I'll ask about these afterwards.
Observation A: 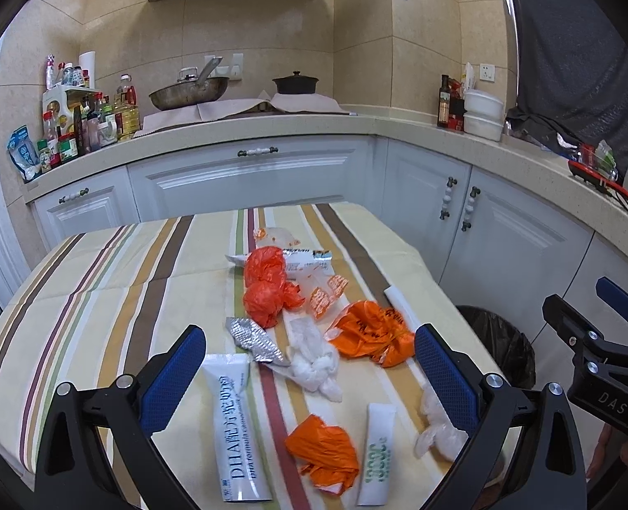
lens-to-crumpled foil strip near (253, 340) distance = 0.217 meters
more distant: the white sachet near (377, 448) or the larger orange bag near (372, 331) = the larger orange bag
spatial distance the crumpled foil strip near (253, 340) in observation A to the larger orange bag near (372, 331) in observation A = 0.106 meters
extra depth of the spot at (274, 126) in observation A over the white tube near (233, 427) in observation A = 0.511 meters
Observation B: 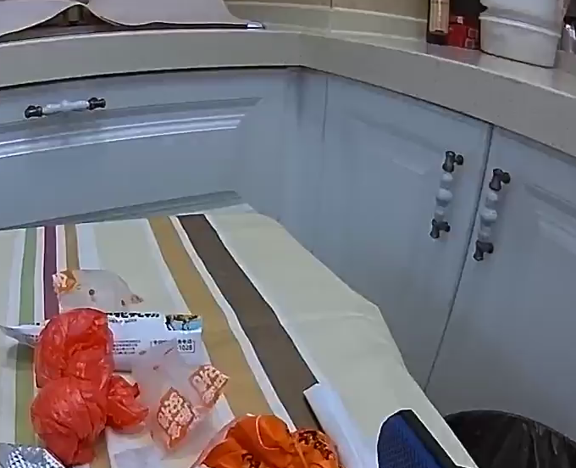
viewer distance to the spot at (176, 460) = 0.254 meters
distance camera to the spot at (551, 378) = 0.574 meters
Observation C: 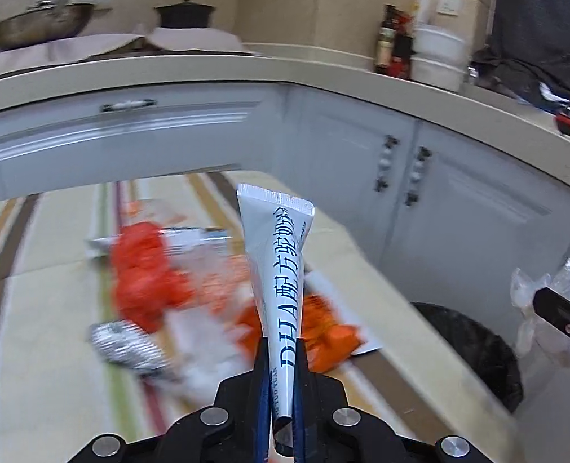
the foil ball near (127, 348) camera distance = 0.200 meters
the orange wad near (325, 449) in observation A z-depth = 0.118 meters
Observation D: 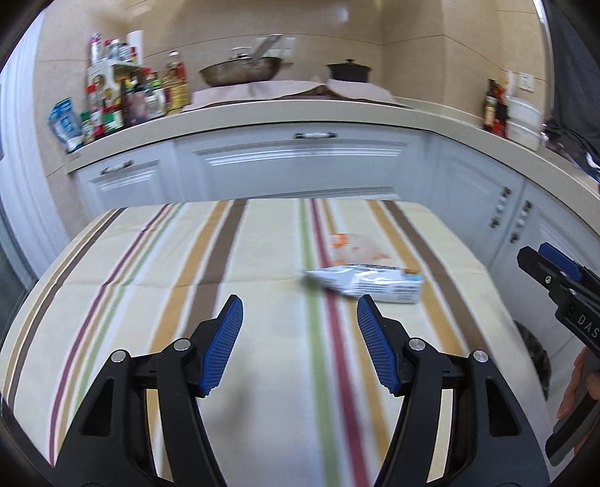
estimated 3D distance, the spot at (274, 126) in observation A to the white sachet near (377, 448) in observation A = 0.732 meters
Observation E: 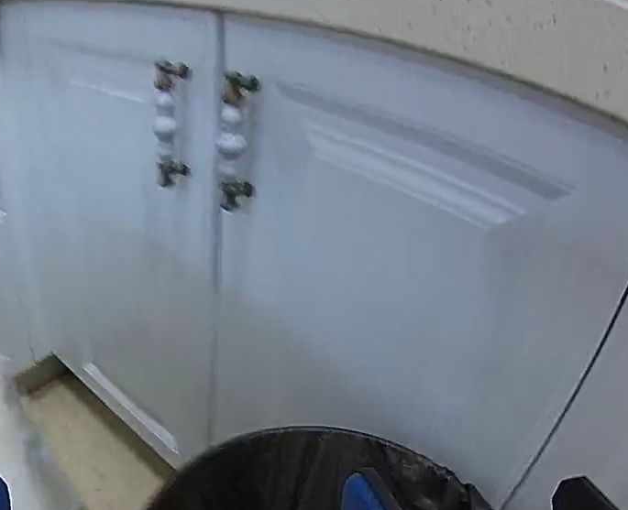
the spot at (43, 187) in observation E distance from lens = 0.705 meters
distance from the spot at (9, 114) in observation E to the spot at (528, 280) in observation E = 0.670 meters
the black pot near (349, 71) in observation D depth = 0.702 meters
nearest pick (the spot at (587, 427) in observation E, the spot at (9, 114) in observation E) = the spot at (587, 427) in observation E
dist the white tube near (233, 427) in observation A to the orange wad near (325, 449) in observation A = 0.063 meters
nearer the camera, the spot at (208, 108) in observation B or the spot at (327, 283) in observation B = the spot at (327, 283) in observation B
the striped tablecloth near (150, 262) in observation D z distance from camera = 0.281 meters
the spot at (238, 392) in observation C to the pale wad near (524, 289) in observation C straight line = 0.205 meters
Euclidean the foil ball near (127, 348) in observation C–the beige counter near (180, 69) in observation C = 0.640 meters
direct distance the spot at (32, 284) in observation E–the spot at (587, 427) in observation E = 0.806 meters
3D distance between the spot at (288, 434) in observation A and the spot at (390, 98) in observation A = 1.046 meters
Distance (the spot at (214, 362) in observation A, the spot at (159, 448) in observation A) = 0.094 meters
